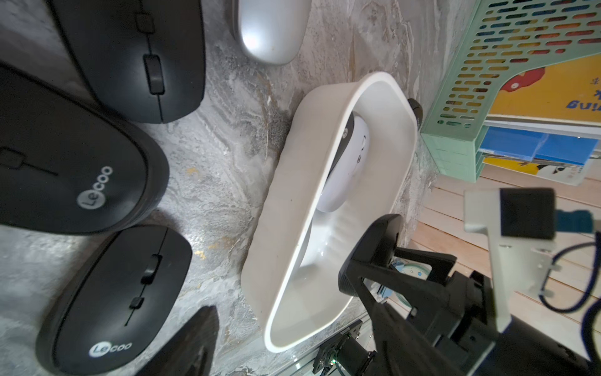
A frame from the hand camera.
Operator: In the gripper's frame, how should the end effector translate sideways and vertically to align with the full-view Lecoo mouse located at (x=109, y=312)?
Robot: Left 10.6 centimetres, then down 2.3 centimetres
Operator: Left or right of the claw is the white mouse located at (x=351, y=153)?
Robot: Right
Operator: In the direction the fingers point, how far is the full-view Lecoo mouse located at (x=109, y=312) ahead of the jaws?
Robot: Approx. 1.6 centimetres
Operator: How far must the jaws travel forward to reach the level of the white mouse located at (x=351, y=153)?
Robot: Approx. 16.1 centimetres
